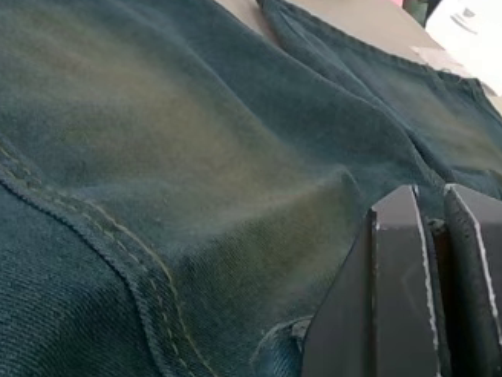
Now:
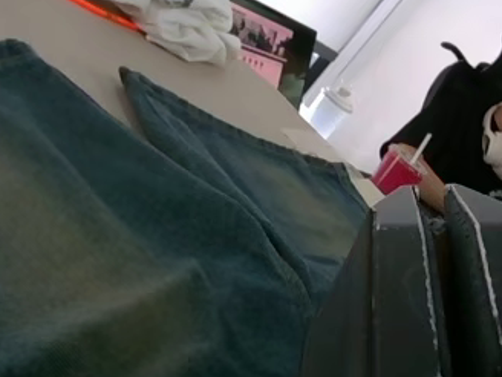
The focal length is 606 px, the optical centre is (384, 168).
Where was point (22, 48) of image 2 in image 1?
out of view
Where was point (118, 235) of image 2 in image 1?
[269, 142]
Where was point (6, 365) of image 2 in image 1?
[182, 255]
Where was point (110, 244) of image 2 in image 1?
[263, 150]
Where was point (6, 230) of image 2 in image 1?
[168, 135]
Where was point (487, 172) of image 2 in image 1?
out of view
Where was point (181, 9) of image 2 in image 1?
out of view
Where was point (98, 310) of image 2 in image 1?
[259, 209]
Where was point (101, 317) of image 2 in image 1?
[262, 216]
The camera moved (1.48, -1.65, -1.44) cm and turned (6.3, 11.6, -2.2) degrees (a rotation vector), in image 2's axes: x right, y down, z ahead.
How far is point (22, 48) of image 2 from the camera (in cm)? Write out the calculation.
Same point in image 1: out of view, so can't triangulate
Depth ≈ 35.4 cm
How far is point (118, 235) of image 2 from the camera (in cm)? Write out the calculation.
Same point in image 1: (269, 142)
Lens distortion: small
Without the rotation = (269, 142) rotated by (-6.3, -11.6, 2.2) degrees = (134, 202)
Parallax in y = 202 - 235 = -33 px
Pixels from centre = 202 - 168 = 34 px
Depth = (focal length · move down - pixels from centre · move ahead) / parallax = (606 · (-1.65) - 34 · (-1.44)) / (-33) = (-999.9 - (-48.96)) / (-33) = -950.94 / (-33) = 28.8 cm
